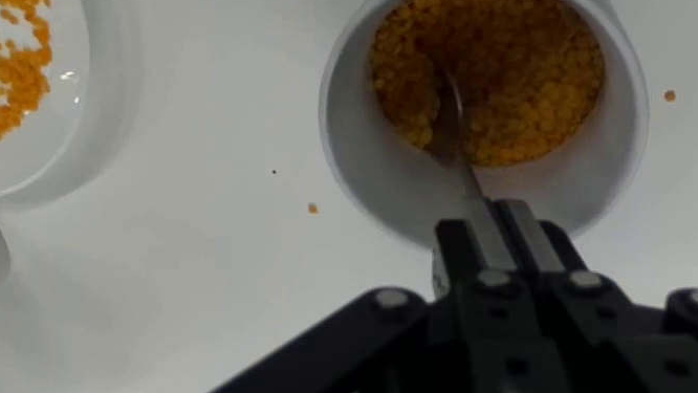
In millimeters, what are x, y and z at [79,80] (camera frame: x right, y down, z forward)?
(-116, -50, 331)

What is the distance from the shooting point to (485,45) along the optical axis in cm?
26.6

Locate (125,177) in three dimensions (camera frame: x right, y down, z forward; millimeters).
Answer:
(-105, -9, 360)

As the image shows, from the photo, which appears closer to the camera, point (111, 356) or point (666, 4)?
point (666, 4)

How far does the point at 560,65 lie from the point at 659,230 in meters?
0.098

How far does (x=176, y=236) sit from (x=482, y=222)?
0.243 metres

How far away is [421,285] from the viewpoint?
1.165 feet

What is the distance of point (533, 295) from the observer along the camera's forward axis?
0.133m

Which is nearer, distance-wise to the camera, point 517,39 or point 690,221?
point 517,39

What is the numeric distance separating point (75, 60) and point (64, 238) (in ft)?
0.339

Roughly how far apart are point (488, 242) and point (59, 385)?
36.8 centimetres

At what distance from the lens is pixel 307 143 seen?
1.083 feet

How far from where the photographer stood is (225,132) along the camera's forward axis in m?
0.336

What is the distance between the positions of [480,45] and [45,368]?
1.039ft

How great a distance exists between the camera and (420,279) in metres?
0.354

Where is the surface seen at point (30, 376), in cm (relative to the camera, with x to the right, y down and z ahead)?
(-18.2, 10.3, 44.7)

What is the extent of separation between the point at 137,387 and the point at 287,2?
0.243 m

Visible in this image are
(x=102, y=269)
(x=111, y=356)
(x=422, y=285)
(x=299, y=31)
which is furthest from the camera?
(x=111, y=356)

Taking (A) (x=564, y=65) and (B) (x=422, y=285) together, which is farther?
(B) (x=422, y=285)

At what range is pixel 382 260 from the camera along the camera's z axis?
353 millimetres

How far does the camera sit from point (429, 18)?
0.266 metres

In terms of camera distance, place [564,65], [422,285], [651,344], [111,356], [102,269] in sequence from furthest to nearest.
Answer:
1. [111,356]
2. [102,269]
3. [422,285]
4. [564,65]
5. [651,344]

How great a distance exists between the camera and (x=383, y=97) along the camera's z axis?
27.0 cm
